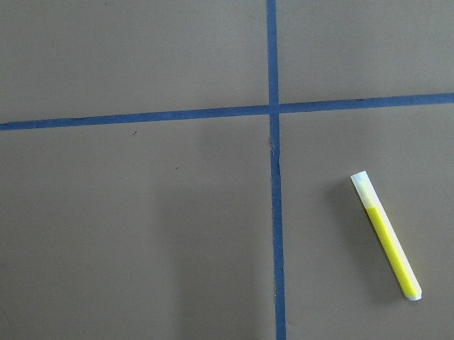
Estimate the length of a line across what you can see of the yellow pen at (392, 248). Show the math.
Actual size: about 13.4 cm
Opposite edges: (357, 172), (416, 300)
Size in pixels = sqrt((416 - 357)^2 + (300 - 172)^2) = 141 px
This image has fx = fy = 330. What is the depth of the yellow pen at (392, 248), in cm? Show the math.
Distance = focal length * actual size / size in pixels = 330 * 13.4 / 141 = 31.4 cm
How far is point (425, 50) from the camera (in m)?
0.333
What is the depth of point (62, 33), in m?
0.397
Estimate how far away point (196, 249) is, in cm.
36.0
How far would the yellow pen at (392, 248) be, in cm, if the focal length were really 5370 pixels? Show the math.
Distance = focal length * actual size / size in pixels = 5370 * 13.4 / 141 = 510.3 cm
